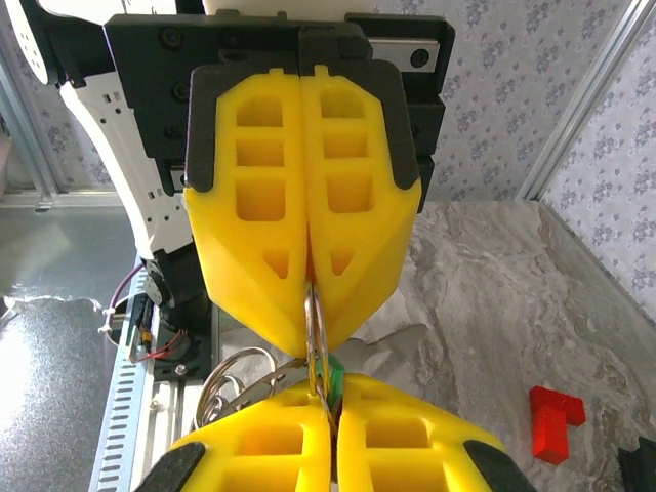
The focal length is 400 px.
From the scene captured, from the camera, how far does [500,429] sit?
514 millimetres

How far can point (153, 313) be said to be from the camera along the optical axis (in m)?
0.572

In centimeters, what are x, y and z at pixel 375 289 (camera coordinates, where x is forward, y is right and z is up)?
(8.9, 1.0, -1.0)

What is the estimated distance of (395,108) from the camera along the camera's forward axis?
9.7 centimetres

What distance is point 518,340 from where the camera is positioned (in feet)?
2.040

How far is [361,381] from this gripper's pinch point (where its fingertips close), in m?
0.010

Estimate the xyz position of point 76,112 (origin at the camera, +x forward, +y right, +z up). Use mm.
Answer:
(404, -258, 137)

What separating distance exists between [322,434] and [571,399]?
588 mm

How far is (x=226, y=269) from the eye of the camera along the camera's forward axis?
0.276 ft

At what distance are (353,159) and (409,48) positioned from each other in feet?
0.200

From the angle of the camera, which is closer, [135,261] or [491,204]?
[135,261]

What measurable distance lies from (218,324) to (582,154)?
2.640 feet

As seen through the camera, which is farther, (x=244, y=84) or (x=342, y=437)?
(x=244, y=84)

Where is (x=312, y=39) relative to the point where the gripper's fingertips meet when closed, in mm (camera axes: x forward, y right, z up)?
(11, -6, 90)

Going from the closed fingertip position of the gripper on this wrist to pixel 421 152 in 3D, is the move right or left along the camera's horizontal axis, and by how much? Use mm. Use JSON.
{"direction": "right", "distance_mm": 33}

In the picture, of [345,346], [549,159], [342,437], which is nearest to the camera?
[342,437]

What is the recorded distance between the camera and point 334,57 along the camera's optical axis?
0.102 metres

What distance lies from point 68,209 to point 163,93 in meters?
0.711

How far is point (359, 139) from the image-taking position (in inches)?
3.67

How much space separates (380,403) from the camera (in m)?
0.077

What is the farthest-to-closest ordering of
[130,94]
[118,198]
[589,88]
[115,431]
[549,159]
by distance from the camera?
[549,159], [589,88], [118,198], [115,431], [130,94]

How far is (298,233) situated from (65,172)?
803 mm

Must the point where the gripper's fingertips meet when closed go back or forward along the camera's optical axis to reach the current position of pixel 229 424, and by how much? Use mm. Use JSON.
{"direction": "back", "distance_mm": 23}

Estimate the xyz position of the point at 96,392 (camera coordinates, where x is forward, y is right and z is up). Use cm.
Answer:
(48.2, -28.3, -17.7)

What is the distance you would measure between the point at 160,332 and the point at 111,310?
0.262 feet

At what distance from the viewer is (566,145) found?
865mm

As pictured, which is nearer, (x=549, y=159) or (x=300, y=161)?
(x=300, y=161)
